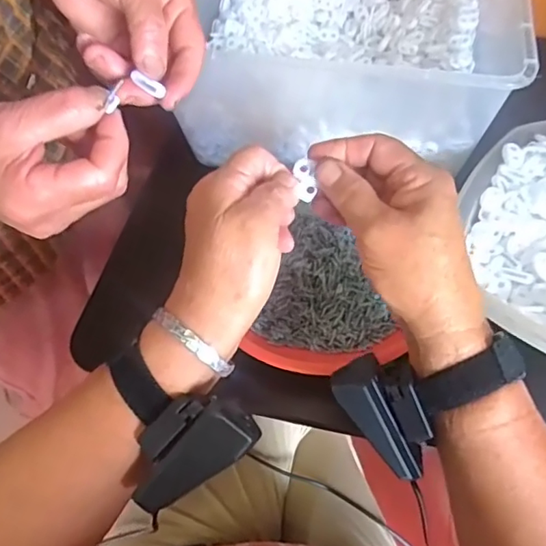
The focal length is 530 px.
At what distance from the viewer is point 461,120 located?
1.492ft

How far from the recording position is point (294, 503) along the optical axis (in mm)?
555

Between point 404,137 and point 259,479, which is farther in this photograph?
point 259,479

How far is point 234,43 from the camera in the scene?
0.525 meters

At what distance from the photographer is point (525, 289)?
0.366 m

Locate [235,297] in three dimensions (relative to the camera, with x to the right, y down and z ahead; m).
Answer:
(-0.020, 0.013, 0.282)

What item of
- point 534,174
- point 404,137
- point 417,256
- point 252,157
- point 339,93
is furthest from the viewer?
point 339,93

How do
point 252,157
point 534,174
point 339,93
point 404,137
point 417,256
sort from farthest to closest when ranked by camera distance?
point 339,93, point 404,137, point 534,174, point 252,157, point 417,256

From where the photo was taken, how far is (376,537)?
525 mm

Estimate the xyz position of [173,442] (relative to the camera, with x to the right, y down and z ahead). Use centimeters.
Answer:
(-5.1, 8.7, 27.4)

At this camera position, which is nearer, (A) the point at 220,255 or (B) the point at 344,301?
(A) the point at 220,255

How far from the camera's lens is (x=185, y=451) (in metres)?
0.275

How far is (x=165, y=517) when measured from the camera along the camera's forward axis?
48.2 centimetres

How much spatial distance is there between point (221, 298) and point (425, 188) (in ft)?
0.413

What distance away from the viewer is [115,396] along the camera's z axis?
0.285m

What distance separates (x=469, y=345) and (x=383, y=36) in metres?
0.407

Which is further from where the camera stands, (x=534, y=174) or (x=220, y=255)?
(x=534, y=174)

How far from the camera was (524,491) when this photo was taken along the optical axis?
0.874ft

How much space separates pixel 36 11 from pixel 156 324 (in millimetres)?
305

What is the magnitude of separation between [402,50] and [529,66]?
0.208 metres

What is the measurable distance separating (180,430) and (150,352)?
0.145 feet

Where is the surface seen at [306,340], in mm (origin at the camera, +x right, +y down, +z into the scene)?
(25, 51, 405)
